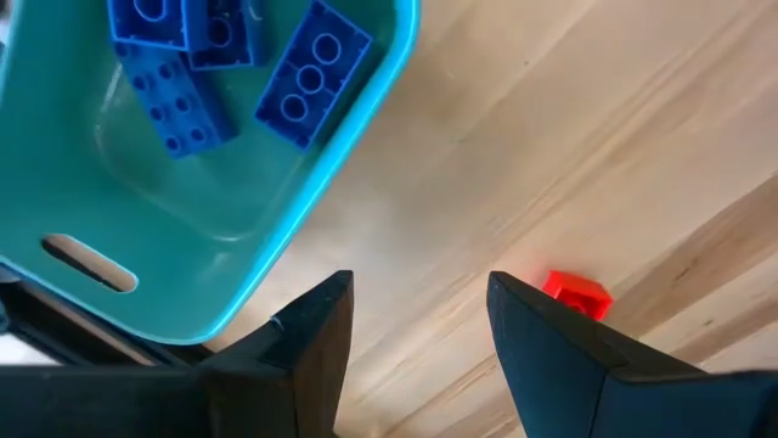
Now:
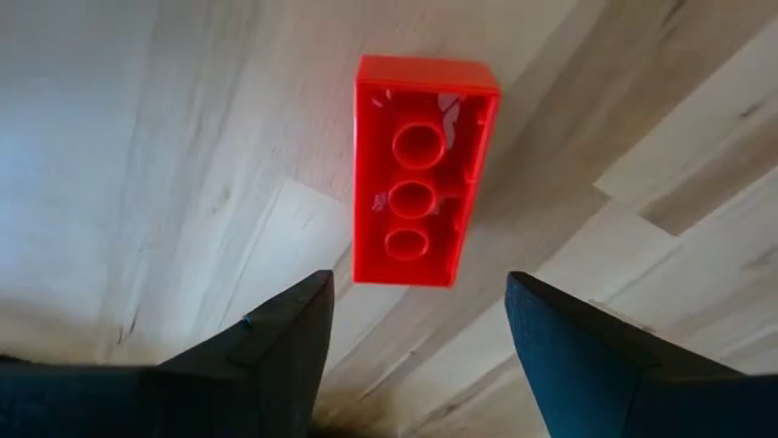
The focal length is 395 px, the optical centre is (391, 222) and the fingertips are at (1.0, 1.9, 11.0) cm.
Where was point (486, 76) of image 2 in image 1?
[605, 291]
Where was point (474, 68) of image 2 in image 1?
[602, 285]
